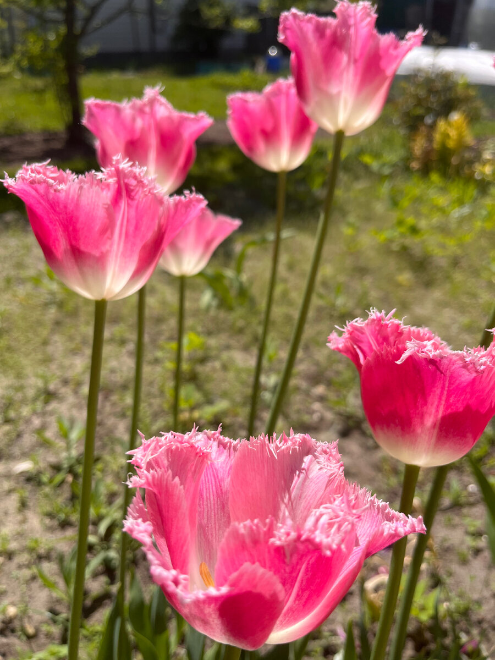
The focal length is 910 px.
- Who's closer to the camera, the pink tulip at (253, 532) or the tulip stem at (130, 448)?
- the pink tulip
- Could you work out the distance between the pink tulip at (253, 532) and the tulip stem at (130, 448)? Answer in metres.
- roughly 0.250 m
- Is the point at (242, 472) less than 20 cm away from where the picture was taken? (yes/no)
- no
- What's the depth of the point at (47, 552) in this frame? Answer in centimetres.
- roughly 82.6 cm
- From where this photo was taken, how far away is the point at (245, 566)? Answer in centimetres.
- roughly 36.0 cm
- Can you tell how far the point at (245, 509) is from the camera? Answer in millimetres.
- roughly 399 mm
